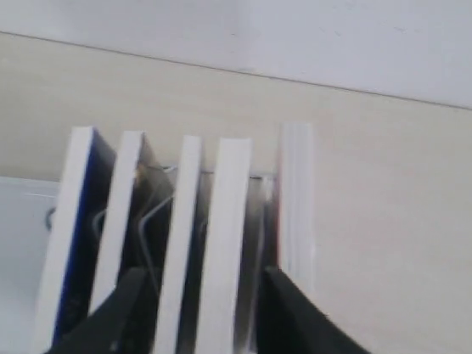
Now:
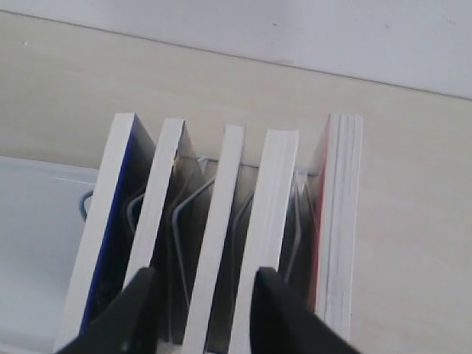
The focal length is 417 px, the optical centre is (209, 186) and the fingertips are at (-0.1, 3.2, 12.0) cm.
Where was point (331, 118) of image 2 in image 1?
[283, 126]
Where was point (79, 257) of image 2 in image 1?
[45, 271]
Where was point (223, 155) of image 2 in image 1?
[182, 165]
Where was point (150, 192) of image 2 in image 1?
[113, 203]
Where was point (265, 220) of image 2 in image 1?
[223, 228]
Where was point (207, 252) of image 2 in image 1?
[173, 260]
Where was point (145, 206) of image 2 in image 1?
[109, 218]
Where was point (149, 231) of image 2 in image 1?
[115, 242]
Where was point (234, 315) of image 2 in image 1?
[199, 321]
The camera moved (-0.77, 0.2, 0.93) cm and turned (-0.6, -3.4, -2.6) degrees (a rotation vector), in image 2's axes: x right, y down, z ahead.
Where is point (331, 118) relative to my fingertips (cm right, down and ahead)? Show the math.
Match in image 1: (283, 126)
Lens distortion: small
Without the rotation = (283, 126) rotated by (0.6, 3.4, 2.6) degrees = (312, 125)
Parallax in x = 312 − 331 = -19 px
Pixels from centre = 312 − 209 = 103 px
Depth = (focal length × move right − pixels from centre × move ahead) / parallax = (417 × (-0.77) − 103 × 0.93) / (-19) = (-321.09 − 95.79) / (-19) = -416.88 / (-19) = 21.9 cm
Right of the camera = (x − centre x) × depth / focal length = (331 − 209) × 21.9 / 417 = 6.4 cm
Down from the camera = (y − centre y) × depth / focal length = (118 − 186) × 21.9 / 417 = -3.6 cm
Offset = (right, down, depth) − fingertips = (6.4, -3.6, 21.9) − (-0.1, 3.2, 12.0) = (6.5, -6.8, 9.9) cm
Between the fingers? no
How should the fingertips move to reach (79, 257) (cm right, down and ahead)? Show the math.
Match in image 1: (45, 271)
Lens distortion: small
Without the rotation = (45, 271) rotated by (0.6, 3.4, 2.6) degrees = (70, 258)
Parallax in x = 70 − 79 = -9 px, too small to triangulate
Depth ≈ 21.3 cm
Right of the camera = (x − centre x) × depth / focal length = (79 − 209) × 21.3 / 417 = -6.6 cm
Down from the camera = (y − centre y) × depth / focal length = (257 − 186) × 21.3 / 417 = 3.6 cm
Offset = (right, down, depth) − fingertips = (-6.6, 3.6, 21.3) − (-0.1, 3.2, 12.0) = (-6.5, 0.4, 9.3) cm
Between the fingers? no
